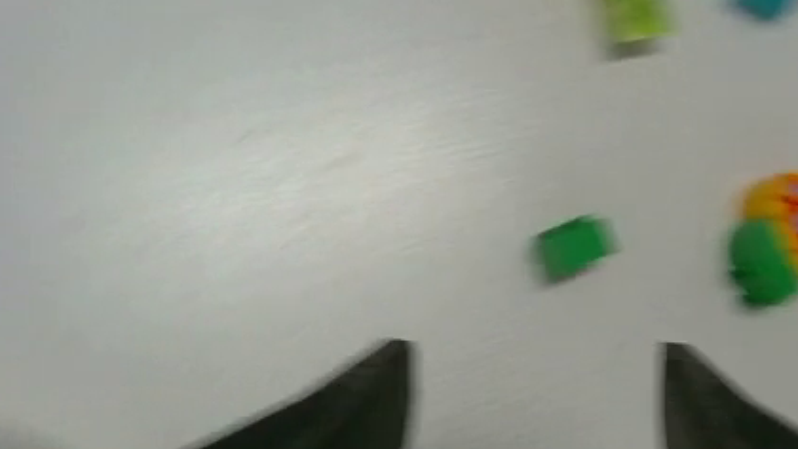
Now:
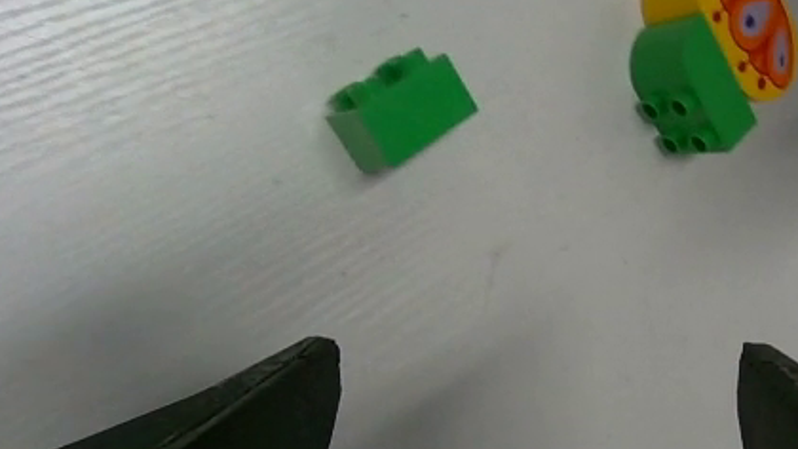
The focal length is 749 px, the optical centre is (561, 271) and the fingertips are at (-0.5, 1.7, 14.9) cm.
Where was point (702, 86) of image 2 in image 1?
[769, 260]
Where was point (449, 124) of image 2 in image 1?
[602, 255]
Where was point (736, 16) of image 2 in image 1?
out of view
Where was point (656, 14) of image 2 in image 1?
[749, 214]
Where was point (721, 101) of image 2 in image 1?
[781, 271]
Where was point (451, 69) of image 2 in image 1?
[608, 224]
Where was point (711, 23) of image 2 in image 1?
[781, 222]
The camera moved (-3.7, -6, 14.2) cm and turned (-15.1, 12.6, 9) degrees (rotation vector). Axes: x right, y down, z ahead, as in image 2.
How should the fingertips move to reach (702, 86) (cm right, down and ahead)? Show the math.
In image 1: (769, 260)
Lens distortion: small
With the camera's turn undone = (769, 260) rotated by (15.1, -12.6, -9) degrees = (584, 41)
Shift in x = 584 − 702 = -118 px
Pixels from centre = 584 − 561 = 23 px
Depth = (focal length × move right − pixels from centre × move ahead) ÷ shift = (749 × (-3.7) − 23 × 14.2) ÷ (-118) = (-2771.3 − 326.6) ÷ (-118) = -3097.9 ÷ (-118) = 26.3 cm
Right of the camera = (x − centre x) × depth ÷ focal length = (702 − 561) × 26.3 ÷ 749 = 5.0 cm
Down from the camera = (y − centre y) × depth ÷ focal length = (86 − 271) × 26.3 ÷ 749 = -6.5 cm
Offset = (right, down, depth) − fingertips = (5.0, -6.5, 26.3) − (-0.5, 1.7, 14.9) = (5.5, -8.2, 11.4) cm
Would the fingertips close on that exact spot? no
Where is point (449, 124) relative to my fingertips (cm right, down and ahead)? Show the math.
In image 1: (602, 255)
Lens distortion: small
With the camera's turn undone = (602, 255) rotated by (15.1, -12.6, -9) degrees = (415, 57)
Shift in y = 57 − 124 = -67 px
Pixels from centre = 57 − 271 = -214 px
Depth = (focal length × move down − pixels from centre × move ahead) ÷ shift = (749 × (-6) − (-214) × 14.2) ÷ (-67) = (-4494 − (-3038.8)) ÷ (-67) = -1455.2 ÷ (-67) = 21.7 cm
Right of the camera = (x − centre x) × depth ÷ focal length = (449 − 561) × 21.7 ÷ 749 = -3.2 cm
Down from the camera = (y − centre y) × depth ÷ focal length = (124 − 271) × 21.7 ÷ 749 = -4.3 cm
Offset = (right, down, depth) − fingertips = (-3.2, -4.3, 21.7) − (-0.5, 1.7, 14.9) = (-2.7, -6.0, 6.8) cm
Would the fingertips close on that exact spot? no
